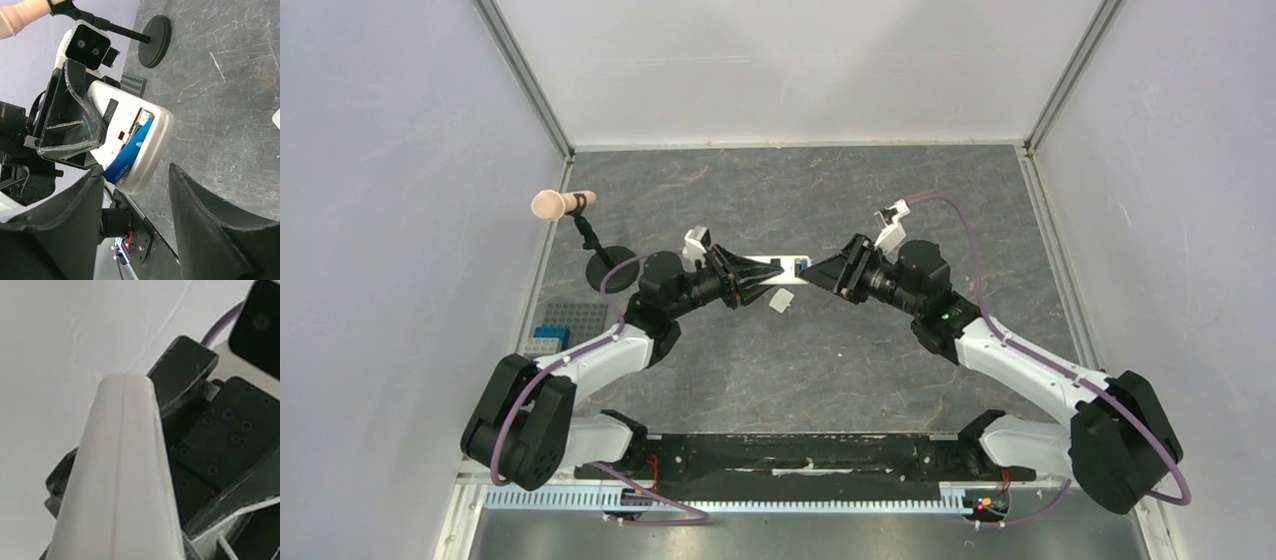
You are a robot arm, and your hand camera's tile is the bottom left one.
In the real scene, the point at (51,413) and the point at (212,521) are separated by sixty centimetres, point to point.
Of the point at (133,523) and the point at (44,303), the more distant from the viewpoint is the point at (44,303).
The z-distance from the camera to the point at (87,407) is seventy-nine centimetres.
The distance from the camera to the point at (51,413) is seventy-nine centimetres.
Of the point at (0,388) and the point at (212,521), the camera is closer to the point at (212,521).
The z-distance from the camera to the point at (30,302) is seventy-six centimetres.
